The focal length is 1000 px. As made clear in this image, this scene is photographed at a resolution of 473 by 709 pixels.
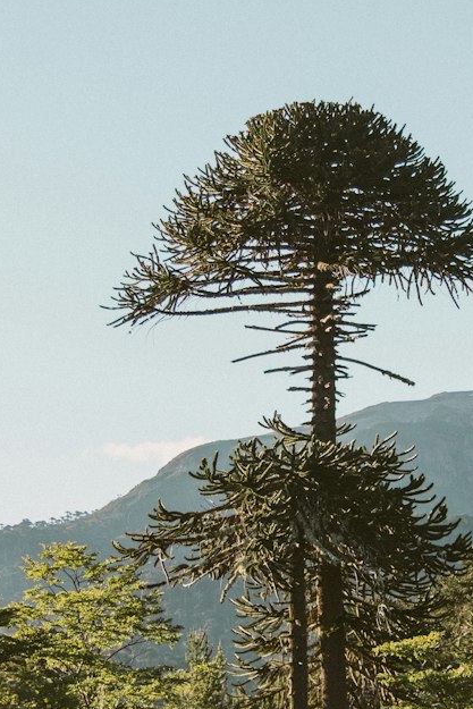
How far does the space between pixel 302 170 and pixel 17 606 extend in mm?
9195

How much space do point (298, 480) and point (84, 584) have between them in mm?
12049

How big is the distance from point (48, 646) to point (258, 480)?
3892 mm

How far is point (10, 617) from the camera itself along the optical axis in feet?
40.8

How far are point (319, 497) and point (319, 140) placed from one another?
21.7ft

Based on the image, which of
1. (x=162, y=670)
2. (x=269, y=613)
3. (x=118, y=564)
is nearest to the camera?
(x=269, y=613)

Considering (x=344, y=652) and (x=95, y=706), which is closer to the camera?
(x=344, y=652)

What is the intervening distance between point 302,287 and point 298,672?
682 centimetres

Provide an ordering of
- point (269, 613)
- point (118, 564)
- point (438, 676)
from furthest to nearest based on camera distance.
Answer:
1. point (118, 564)
2. point (269, 613)
3. point (438, 676)

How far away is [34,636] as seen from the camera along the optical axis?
13.8 meters

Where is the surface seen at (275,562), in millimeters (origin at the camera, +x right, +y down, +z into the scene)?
(620, 3313, 15693)

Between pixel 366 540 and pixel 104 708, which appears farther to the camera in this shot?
pixel 104 708

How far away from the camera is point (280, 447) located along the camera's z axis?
15704 mm

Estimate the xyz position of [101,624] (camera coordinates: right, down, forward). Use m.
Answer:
(-2.83, 5.72, 21.05)

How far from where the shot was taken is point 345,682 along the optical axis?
54.1 ft

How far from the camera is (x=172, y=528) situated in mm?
16726

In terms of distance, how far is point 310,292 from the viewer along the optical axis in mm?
18436

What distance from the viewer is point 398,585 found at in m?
15.4

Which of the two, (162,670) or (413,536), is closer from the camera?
(413,536)

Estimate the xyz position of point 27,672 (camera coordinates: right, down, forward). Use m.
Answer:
(-2.42, 3.71, 11.63)

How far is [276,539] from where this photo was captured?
15.7 m

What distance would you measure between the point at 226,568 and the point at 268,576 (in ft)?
3.22

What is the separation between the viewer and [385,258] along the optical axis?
58.6 ft
